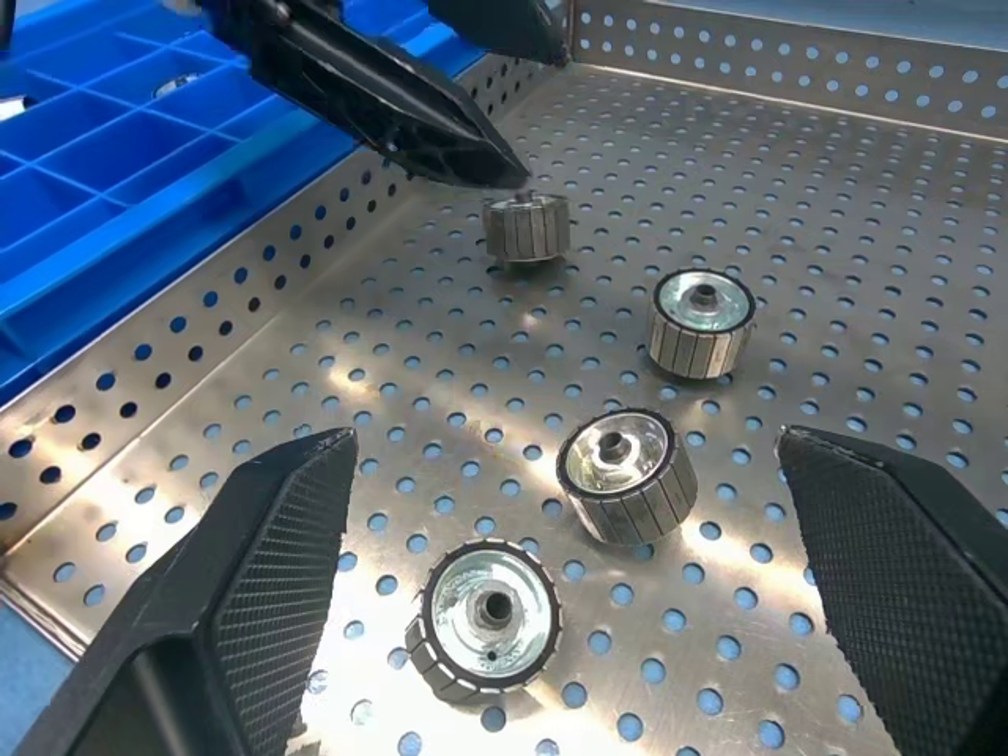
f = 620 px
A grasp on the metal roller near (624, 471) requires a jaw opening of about 36 mm.
